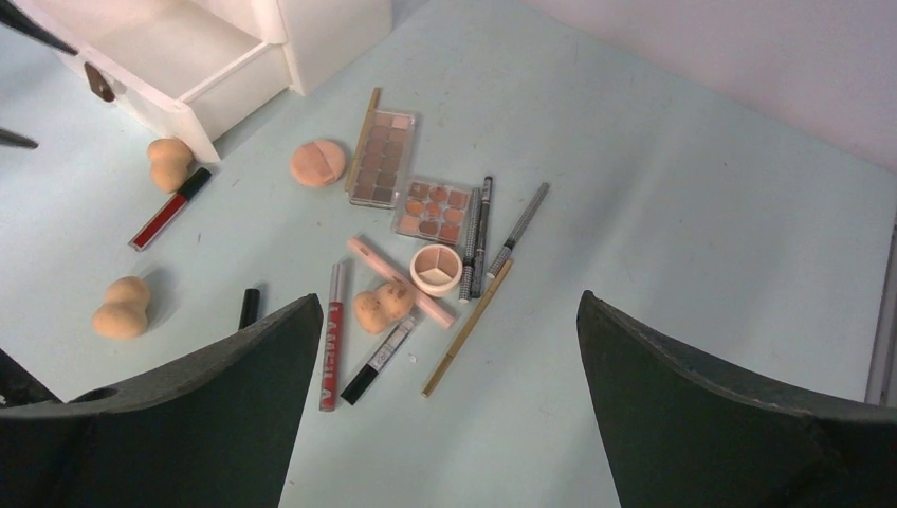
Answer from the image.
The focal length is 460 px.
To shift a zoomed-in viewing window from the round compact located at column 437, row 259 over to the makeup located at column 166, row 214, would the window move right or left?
left
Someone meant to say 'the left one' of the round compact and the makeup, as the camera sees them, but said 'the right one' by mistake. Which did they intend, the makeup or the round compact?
the makeup
